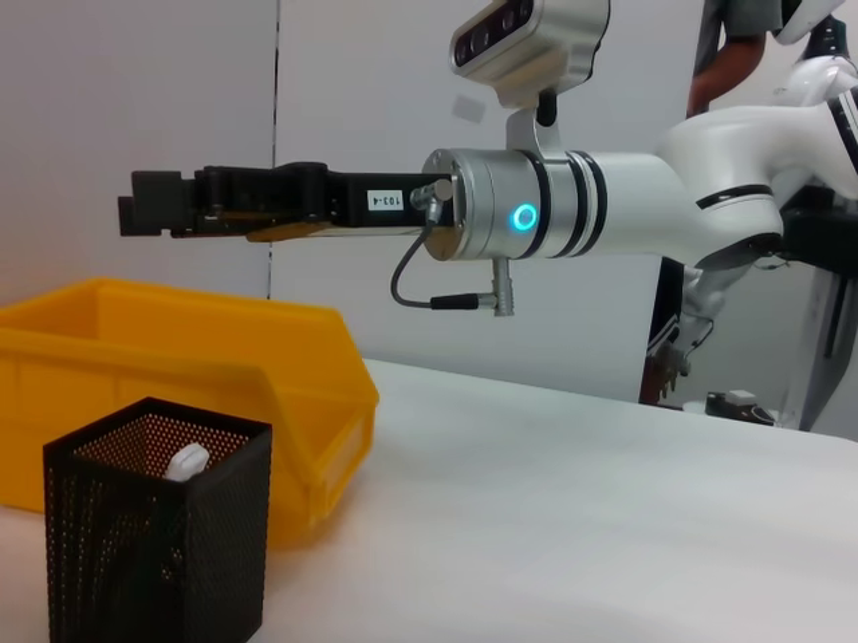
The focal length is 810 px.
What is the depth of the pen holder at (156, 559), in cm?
35.6
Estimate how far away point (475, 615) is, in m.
0.442
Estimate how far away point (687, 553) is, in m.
0.525
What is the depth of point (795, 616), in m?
0.468
